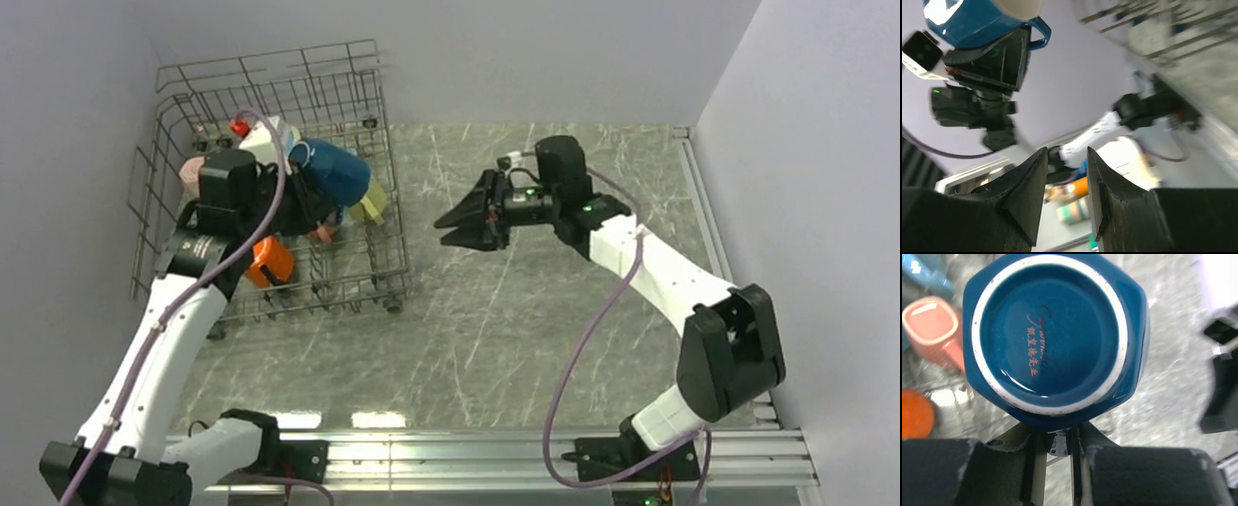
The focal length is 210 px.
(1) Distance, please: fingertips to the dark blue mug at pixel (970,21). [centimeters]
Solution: 16.8
